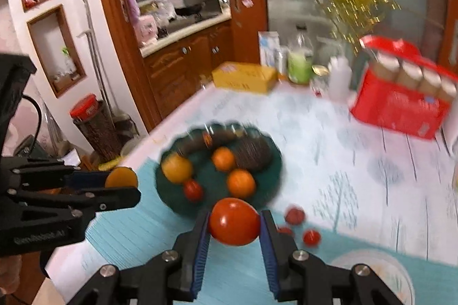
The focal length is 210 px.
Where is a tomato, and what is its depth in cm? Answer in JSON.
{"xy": [233, 226], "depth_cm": 10.4}
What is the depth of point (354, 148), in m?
0.408
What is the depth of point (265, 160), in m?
0.362
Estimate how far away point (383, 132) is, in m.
0.436
